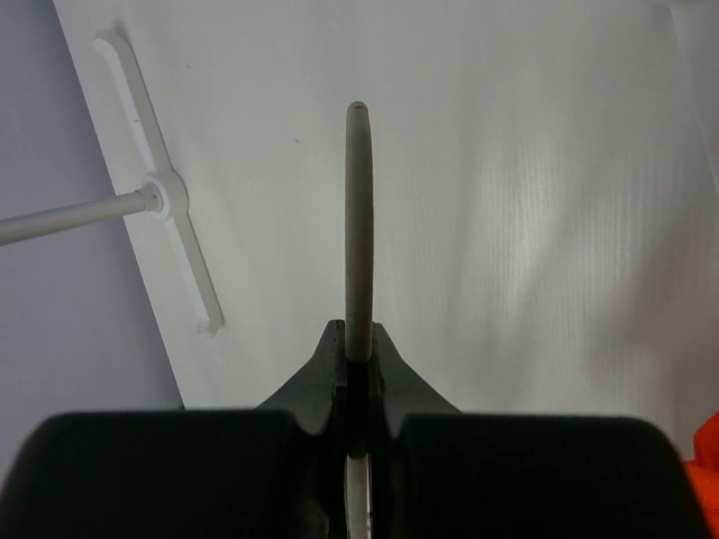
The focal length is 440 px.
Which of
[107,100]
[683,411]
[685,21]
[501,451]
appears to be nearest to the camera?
[501,451]

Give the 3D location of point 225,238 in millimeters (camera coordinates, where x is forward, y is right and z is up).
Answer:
(512, -162, 42)

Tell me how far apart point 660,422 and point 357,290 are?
0.895 feet

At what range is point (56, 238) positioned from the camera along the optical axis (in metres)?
0.63

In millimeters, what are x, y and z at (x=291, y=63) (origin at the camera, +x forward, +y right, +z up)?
(362, -60, 175)

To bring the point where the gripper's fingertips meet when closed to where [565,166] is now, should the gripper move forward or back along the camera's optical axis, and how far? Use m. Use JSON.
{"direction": "forward", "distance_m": 0.112}

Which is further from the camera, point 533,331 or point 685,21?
point 533,331

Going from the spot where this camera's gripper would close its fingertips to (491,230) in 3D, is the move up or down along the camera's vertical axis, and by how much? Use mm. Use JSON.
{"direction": "up", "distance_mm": 50}

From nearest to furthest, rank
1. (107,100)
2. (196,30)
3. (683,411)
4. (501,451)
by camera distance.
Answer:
(501,451)
(683,411)
(196,30)
(107,100)

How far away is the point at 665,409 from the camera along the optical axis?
0.896 feet

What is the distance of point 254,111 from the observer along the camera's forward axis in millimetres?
409

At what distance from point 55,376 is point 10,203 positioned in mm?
256

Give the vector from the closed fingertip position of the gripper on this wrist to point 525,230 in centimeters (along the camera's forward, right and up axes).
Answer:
(14.1, 10.8, 4.8)

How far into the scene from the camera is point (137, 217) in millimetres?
629

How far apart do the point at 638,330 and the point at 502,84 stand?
0.565 ft

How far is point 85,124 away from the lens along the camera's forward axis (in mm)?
643

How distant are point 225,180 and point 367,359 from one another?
1.361 feet

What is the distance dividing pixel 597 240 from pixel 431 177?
0.12 metres

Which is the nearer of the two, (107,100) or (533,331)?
(533,331)

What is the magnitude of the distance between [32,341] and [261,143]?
48.1 centimetres

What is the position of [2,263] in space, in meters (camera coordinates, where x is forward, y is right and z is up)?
(0.585, -0.487, 0.015)

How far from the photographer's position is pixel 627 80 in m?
0.23

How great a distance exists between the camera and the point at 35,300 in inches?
24.34

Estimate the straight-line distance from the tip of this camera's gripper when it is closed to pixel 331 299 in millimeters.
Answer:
285

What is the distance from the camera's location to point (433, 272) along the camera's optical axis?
34.8cm

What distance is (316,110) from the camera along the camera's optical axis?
1.194 ft
